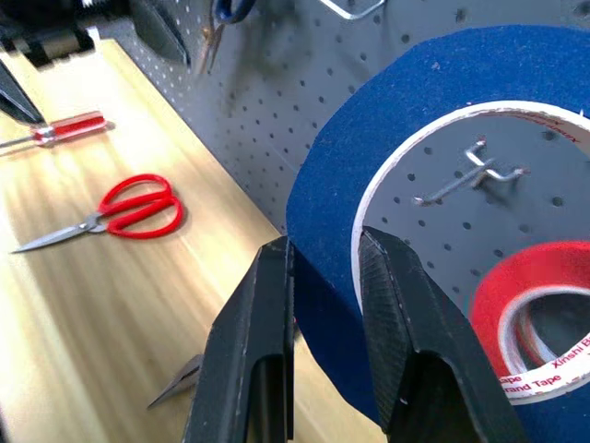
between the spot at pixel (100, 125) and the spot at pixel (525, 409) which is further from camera spot at pixel (100, 125)
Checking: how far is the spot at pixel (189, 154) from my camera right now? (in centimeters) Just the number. 48.4
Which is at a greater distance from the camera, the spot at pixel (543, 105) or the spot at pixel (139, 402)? spot at pixel (139, 402)
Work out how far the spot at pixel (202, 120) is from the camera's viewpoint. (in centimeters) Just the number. 49.9
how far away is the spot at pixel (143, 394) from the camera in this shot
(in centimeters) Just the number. 29.9
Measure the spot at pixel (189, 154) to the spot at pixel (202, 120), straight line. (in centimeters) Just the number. 5.4
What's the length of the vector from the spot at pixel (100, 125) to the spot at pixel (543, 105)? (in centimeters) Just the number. 52.6
